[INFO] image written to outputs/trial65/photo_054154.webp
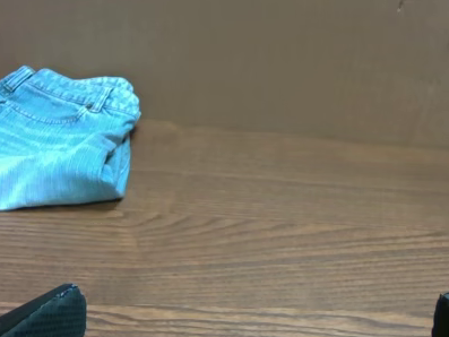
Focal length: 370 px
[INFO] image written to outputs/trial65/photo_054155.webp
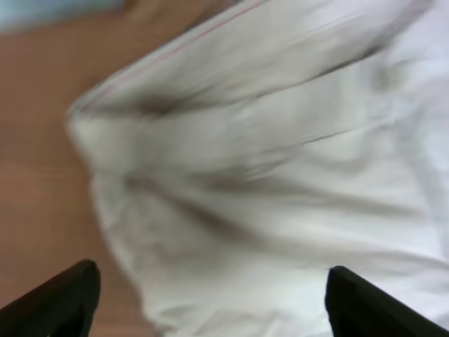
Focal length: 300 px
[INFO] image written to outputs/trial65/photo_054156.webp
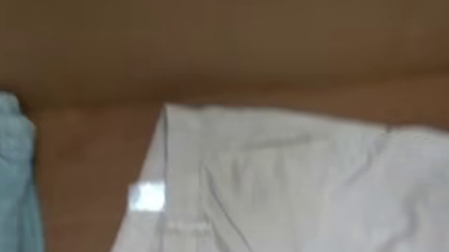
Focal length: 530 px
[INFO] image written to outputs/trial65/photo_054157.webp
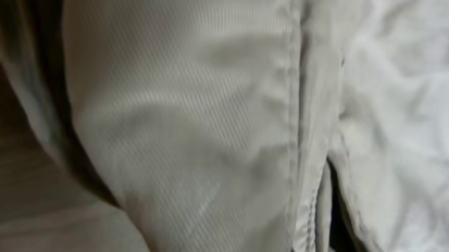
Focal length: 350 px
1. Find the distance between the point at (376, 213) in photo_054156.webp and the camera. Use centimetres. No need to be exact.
~63 centimeters
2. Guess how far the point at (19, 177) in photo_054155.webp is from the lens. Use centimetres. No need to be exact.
~26 centimeters
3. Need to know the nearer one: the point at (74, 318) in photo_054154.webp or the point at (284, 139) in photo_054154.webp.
The point at (74, 318) in photo_054154.webp
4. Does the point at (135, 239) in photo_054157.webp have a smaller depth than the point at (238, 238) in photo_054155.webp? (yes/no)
Yes
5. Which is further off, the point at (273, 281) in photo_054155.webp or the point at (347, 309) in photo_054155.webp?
The point at (273, 281) in photo_054155.webp
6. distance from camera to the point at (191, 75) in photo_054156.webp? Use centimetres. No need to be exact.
~65 centimeters
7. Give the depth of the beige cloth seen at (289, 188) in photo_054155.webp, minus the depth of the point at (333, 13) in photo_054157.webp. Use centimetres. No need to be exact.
3 centimeters
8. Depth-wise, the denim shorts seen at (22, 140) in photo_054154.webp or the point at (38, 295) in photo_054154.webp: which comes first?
The point at (38, 295) in photo_054154.webp
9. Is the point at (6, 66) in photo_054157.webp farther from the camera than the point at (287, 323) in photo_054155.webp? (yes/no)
No
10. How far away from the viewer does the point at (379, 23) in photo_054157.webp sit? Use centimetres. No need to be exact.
~23 centimeters
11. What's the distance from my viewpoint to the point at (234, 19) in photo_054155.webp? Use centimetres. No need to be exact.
~21 centimeters
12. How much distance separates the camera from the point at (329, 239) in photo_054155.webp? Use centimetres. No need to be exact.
~25 centimeters
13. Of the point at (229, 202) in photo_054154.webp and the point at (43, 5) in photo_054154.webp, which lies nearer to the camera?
The point at (229, 202) in photo_054154.webp
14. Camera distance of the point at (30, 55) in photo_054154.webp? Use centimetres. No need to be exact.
~56 centimeters
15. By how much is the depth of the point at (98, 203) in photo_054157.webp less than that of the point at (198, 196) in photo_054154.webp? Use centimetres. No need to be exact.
24 centimeters
